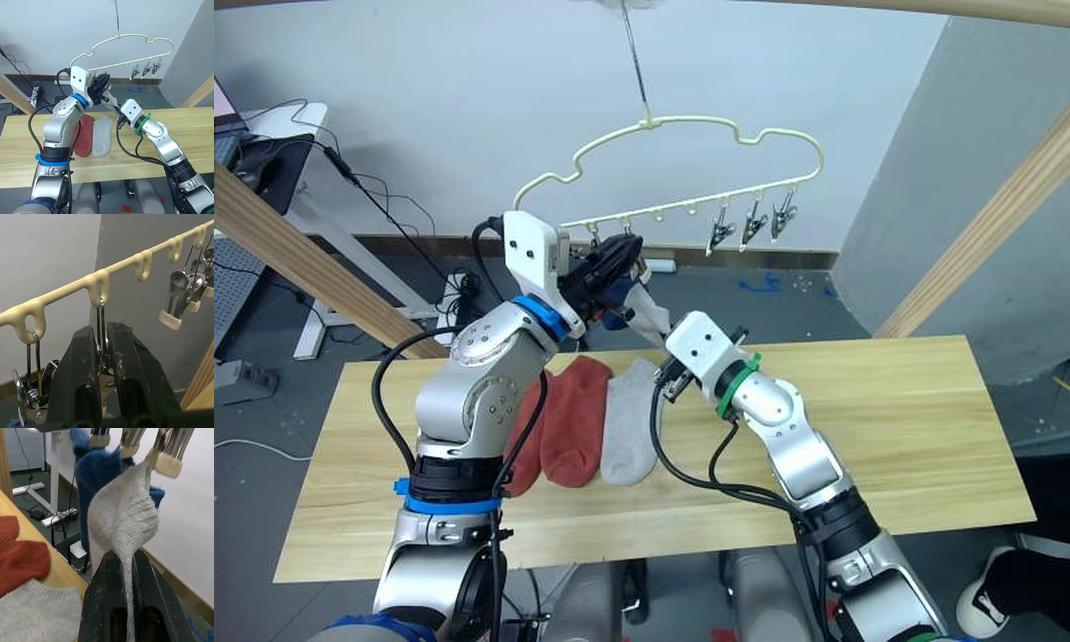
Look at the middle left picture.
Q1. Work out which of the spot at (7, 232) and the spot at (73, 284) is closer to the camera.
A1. the spot at (73, 284)

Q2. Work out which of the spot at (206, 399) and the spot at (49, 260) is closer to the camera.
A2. the spot at (206, 399)

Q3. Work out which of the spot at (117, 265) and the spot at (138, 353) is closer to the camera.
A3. the spot at (138, 353)

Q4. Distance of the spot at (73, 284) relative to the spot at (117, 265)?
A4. 3.5 cm

